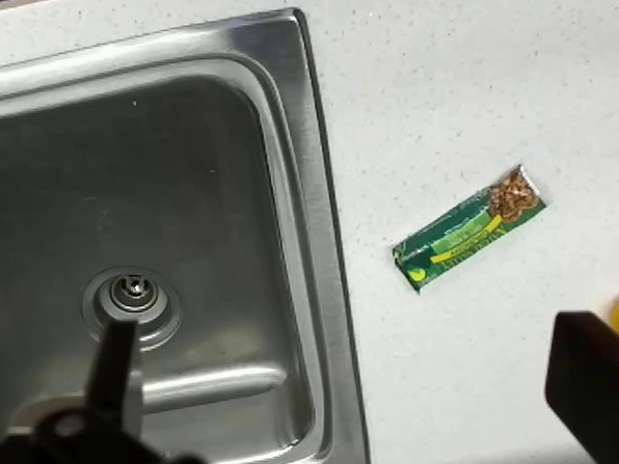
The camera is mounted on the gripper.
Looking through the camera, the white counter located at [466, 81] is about 61.9 centimeters away.
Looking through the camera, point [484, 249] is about 69.7 centimeters away.
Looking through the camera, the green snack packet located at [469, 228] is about 68.4 centimeters away.
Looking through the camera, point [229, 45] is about 57.2 centimeters away.
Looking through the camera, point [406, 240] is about 68.2 centimeters away.
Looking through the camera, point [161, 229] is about 78.8 centimeters away.
